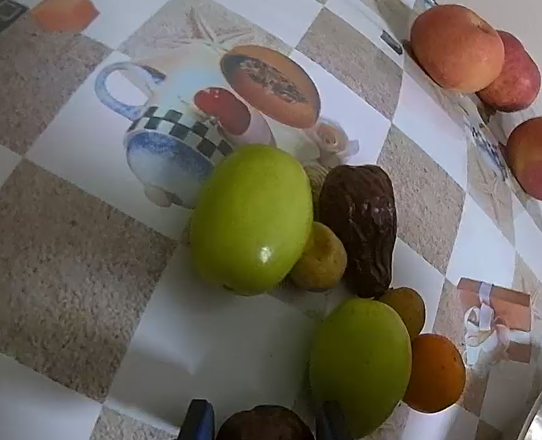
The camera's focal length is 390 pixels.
Query: Tell me how far into the scene point [489, 377] sits, measured from the camera. A rough figure will do.
Result: 0.20m
Query: Relative to the camera, is point [351, 72] nearer than point [313, 291]? True or false?
Result: false
Query: In terms of distance to the camera, which is greater: point [541, 384] or point [175, 383]?
Result: point [541, 384]
Query: the depth at point [184, 32]? A rough figure will do.
Result: 0.17m
Query: Quick check: how far is point [351, 72] from point [489, 377]? A rough figure will do.
Result: 0.20m
